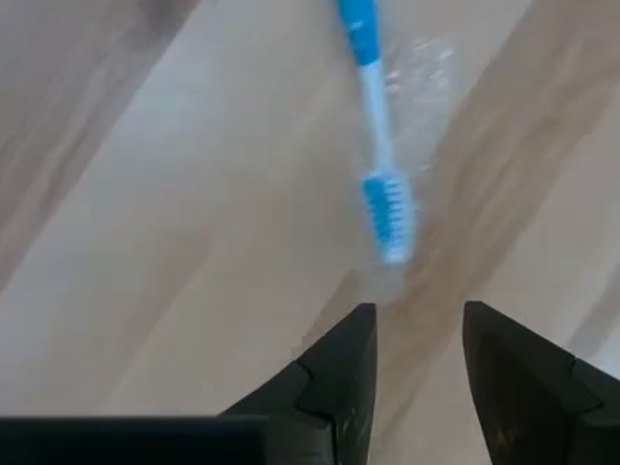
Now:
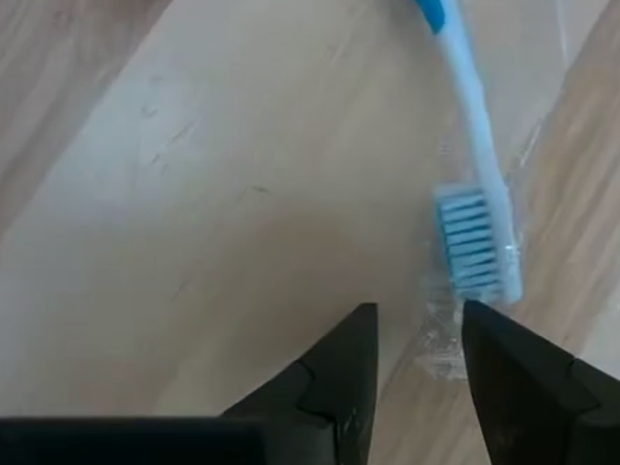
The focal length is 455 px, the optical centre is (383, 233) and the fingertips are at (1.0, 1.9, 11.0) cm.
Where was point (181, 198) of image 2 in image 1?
[183, 181]
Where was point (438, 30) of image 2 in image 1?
[362, 67]
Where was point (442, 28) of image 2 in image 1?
[364, 67]
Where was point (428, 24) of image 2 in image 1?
[356, 59]
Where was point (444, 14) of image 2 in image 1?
[366, 56]
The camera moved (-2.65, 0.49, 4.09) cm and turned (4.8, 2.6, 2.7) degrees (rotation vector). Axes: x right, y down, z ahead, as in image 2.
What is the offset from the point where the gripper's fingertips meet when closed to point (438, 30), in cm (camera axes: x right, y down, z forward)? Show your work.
Match in image 1: (362, 67)
Lens distortion: small
Without the rotation = (362, 67) rotated by (-4.8, -2.6, -2.7) degrees = (335, 110)
Disparity in x = 335 - 438 = -103 px
Pixels from centre = 335 - 383 = -48 px
Depth = (focal length * move right - pixels from centre * move ahead) / disparity = (455 * (-2.65) - (-48) * 4.09) / (-103) = (-1205.75 - (-196.32)) / (-103) = -1009.43 / (-103) = 9.8 cm
Right of the camera = (x - centre x) * depth / focal length = (438 - 383) * 9.8 / 455 = 1.2 cm
Down from the camera = (y - centre y) * depth / focal length = (30 - 233) * 9.8 / 455 = -4.4 cm
From the fingertips = (right, down, depth) - fingertips = (1.2, -4.4, 9.8) - (1.0, 1.9, 11.0) = (0.2, -6.3, -1.2) cm
Is that point where the fingertips would close? no
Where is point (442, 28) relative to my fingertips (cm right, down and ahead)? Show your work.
Match in image 1: (364, 67)
Lens distortion: small
Without the rotation = (364, 67) rotated by (-4.8, -2.6, -2.7) degrees = (337, 110)
Disparity in x = 337 - 442 = -105 px
Pixels from centre = 337 - 383 = -46 px
Depth = (focal length * move right - pixels from centre * move ahead) / disparity = (455 * (-2.65) - (-46) * 4.09) / (-105) = (-1205.75 - (-188.14)) / (-105) = -1017.61 / (-105) = 9.7 cm
Right of the camera = (x - centre x) * depth / focal length = (442 - 383) * 9.7 / 455 = 1.3 cm
Down from the camera = (y - centre y) * depth / focal length = (28 - 233) * 9.7 / 455 = -4.4 cm
From the fingertips = (right, down, depth) - fingertips = (1.3, -4.4, 9.7) - (1.0, 1.9, 11.0) = (0.3, -6.3, -1.3) cm
Is that point where the fingertips would close? no
